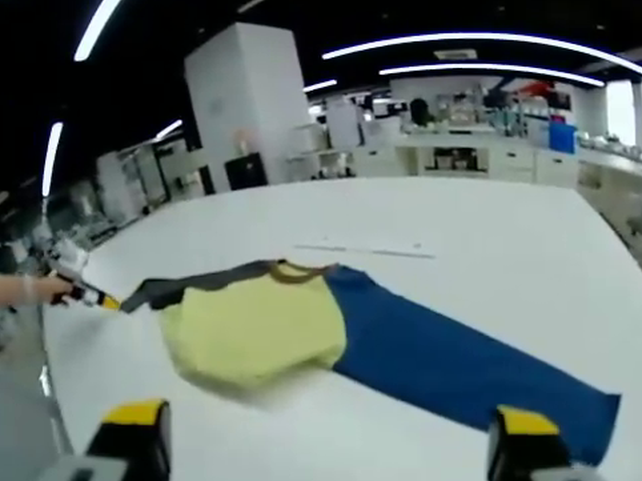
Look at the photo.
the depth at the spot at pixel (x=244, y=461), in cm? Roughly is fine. ~19 cm
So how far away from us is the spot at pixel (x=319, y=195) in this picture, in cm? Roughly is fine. ~99 cm
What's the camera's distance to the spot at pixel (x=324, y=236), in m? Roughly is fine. ~0.64 m
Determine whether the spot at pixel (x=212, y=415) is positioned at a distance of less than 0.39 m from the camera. yes
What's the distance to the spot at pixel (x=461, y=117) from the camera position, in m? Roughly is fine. ~4.90 m
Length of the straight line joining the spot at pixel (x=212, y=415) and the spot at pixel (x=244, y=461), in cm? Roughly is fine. ~7 cm
